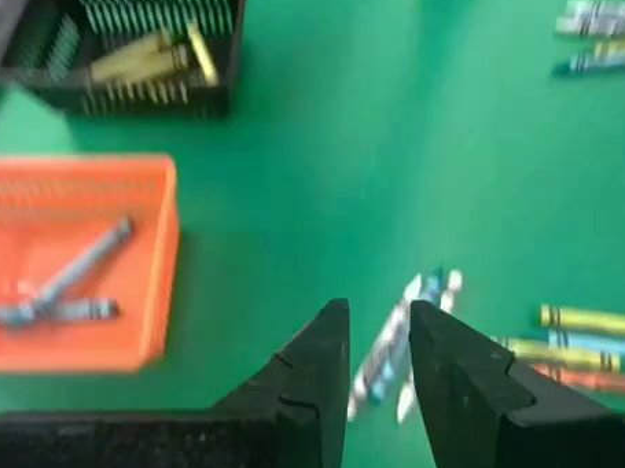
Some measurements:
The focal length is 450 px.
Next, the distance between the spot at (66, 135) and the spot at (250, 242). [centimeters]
16.4 cm

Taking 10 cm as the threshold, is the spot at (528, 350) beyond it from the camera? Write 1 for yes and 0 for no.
1

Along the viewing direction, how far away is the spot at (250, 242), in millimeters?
295 mm

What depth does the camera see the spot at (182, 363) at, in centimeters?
26.4 cm

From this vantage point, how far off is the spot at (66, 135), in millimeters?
336 mm

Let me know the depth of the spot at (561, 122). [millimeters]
325 mm

